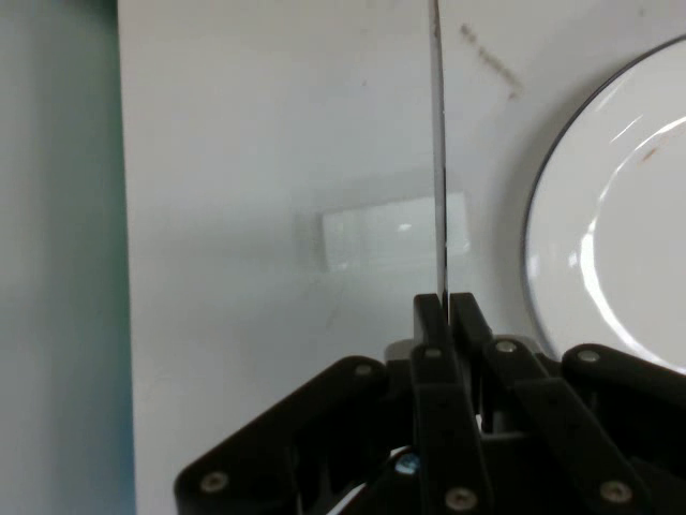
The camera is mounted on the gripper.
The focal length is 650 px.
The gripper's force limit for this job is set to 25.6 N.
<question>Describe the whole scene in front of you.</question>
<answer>My black gripper is over a glossy white surface, with a long, thin, straight object between its fingers. A white plate with a dark rim is partly in view on the right, and a blurry greenish-blue area runs along the left. The white surface shows a bright rectangular reflection and a few brownish marks.</answer>
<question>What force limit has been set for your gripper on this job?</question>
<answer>My gripper's force limit is set to 25.6 N.</answer>
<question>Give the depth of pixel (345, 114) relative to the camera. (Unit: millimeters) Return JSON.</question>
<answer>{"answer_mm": 342}</answer>
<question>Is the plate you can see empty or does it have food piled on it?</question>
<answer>The visible part of the plate is empty apart from a small brownish mark.</answer>
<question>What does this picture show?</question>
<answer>It shows a black gripper with a long, thin object between its fingers above a shiny white surface, beside a dark-rimmed white plate.</answer>
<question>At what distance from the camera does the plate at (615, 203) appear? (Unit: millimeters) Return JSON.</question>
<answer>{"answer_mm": 298}</answer>
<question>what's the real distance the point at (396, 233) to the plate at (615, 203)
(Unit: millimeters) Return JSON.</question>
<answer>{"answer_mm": 104}</answer>
